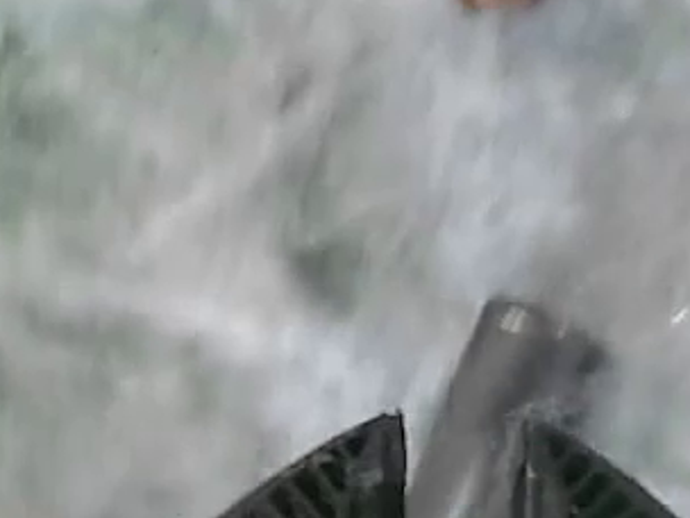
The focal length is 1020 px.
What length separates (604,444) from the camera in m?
0.146

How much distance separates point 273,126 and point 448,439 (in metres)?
0.053

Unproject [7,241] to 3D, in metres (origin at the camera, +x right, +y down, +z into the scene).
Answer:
(-0.052, -0.003, 0.171)

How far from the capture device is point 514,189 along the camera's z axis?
0.481ft

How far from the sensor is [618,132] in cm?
14.1

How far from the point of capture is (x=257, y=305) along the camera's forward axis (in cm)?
16.0

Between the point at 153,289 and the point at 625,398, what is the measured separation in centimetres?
7.4

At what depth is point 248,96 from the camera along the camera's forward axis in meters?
0.156

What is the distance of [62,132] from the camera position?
0.165 m

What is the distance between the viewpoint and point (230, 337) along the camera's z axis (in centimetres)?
16.2

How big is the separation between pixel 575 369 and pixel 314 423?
4.2cm

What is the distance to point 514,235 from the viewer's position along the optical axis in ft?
0.484

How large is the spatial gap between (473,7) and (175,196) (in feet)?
0.174

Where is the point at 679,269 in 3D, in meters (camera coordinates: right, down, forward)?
(0.047, 0.001, 0.141)
